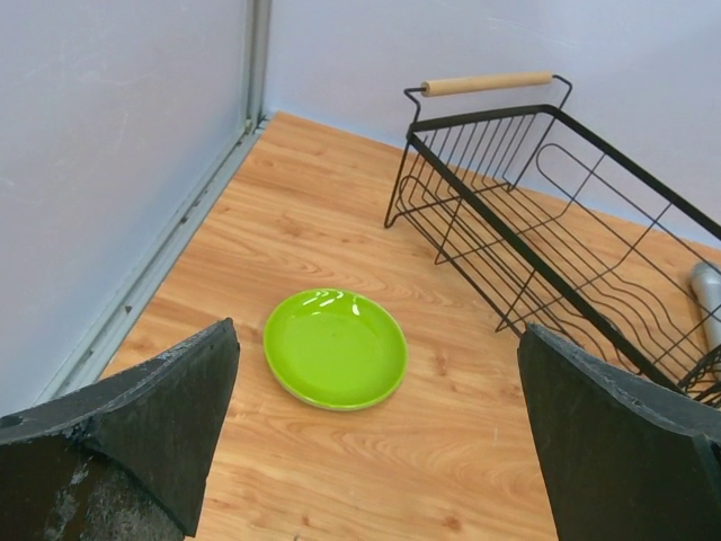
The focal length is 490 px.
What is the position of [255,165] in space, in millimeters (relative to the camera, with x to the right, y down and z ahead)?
(-153, -154, 721)

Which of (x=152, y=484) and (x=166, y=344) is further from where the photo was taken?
(x=166, y=344)

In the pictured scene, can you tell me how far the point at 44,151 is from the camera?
39.1 centimetres

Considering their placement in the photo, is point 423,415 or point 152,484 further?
point 423,415

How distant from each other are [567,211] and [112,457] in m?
0.854

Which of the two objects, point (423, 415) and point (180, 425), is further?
point (423, 415)

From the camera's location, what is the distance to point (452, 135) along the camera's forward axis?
31.71 inches

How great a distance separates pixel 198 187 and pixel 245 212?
0.097 m

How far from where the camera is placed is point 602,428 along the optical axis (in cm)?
9.3

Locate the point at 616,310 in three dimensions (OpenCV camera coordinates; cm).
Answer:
(36.2, 5.6, 66.7)

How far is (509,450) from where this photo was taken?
490 millimetres

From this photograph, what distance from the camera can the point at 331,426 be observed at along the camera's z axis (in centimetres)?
46.9

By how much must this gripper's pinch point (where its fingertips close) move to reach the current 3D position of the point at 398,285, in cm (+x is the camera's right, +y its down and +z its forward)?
(4.3, 0.0, 46.6)

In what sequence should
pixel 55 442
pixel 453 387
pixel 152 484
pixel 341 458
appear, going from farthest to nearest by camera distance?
pixel 453 387
pixel 341 458
pixel 152 484
pixel 55 442

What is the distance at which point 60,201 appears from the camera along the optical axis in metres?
0.429

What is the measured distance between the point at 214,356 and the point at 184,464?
2.8cm

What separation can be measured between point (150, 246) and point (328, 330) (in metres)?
0.263

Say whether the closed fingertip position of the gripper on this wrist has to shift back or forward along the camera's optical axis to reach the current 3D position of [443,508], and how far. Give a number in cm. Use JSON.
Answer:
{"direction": "forward", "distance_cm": 28.7}

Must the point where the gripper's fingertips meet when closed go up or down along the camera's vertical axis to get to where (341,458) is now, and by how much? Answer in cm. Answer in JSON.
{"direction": "down", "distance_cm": 15.5}

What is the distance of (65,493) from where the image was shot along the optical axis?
0.227 feet

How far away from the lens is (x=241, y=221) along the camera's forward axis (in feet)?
2.084

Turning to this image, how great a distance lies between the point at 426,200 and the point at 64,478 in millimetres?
713

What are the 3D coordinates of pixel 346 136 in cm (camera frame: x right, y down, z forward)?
(-2.3, -22.6, 82.8)

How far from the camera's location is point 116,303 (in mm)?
561

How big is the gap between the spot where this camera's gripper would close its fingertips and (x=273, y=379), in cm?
36.5

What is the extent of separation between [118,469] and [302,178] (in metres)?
0.664

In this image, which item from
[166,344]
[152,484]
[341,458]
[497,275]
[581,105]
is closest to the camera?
[152,484]
